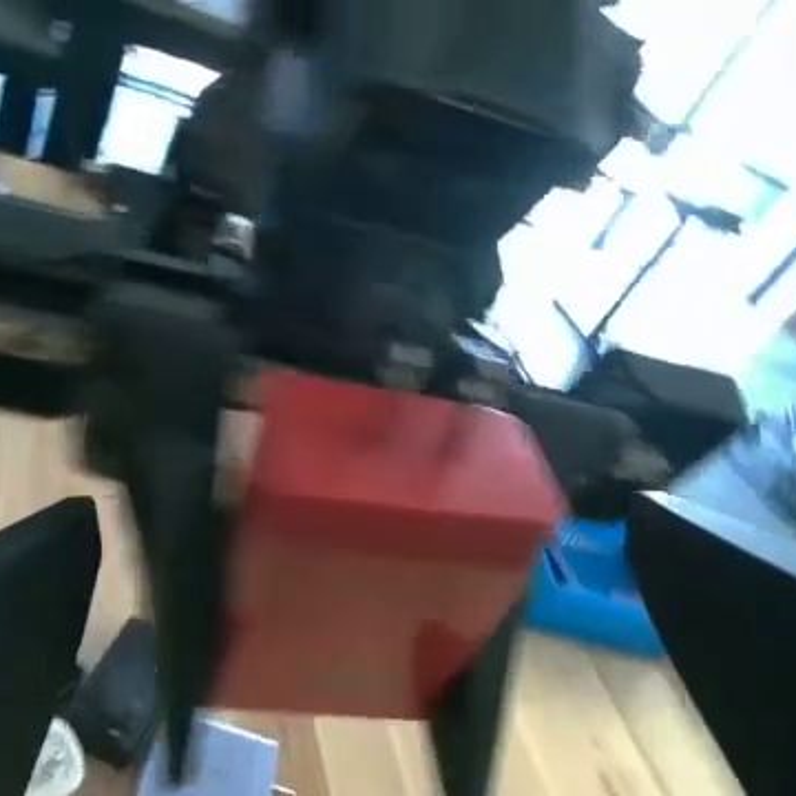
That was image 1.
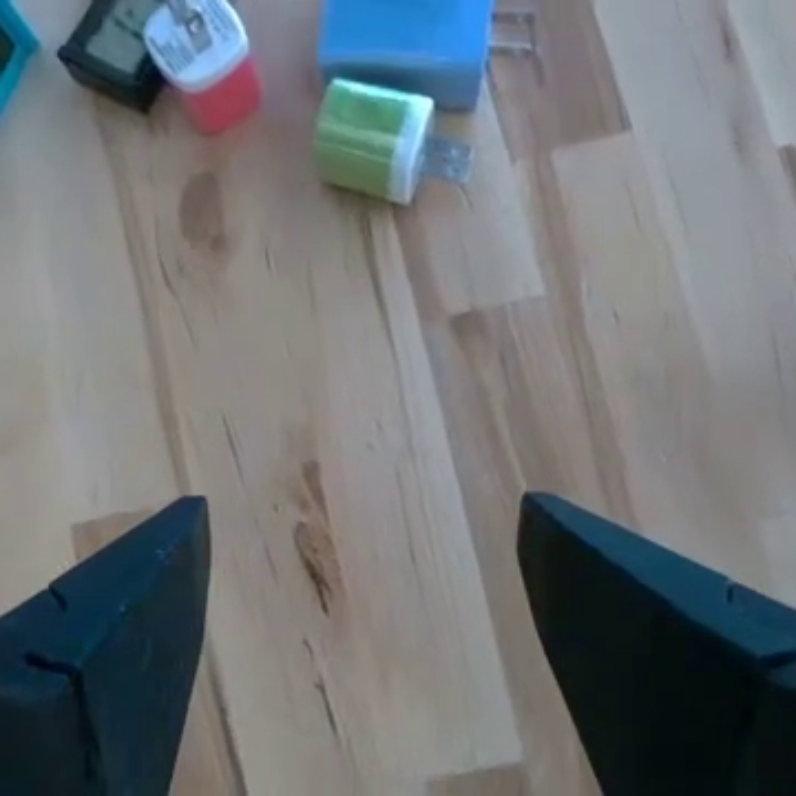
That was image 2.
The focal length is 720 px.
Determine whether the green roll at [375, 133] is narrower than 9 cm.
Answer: yes
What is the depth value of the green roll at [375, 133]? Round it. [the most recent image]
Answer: around 23 cm
